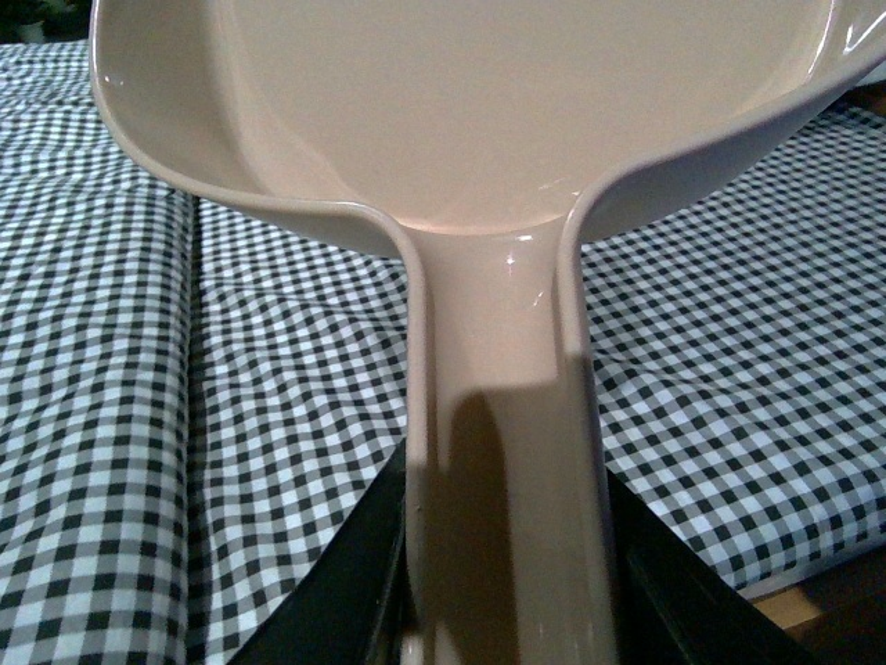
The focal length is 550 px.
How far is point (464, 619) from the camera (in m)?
0.077
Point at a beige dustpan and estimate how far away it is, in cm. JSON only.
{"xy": [460, 137], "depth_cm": 17.0}
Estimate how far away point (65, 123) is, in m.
0.812
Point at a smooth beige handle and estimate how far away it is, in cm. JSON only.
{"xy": [505, 522], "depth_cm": 8.4}
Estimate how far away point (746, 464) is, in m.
0.410
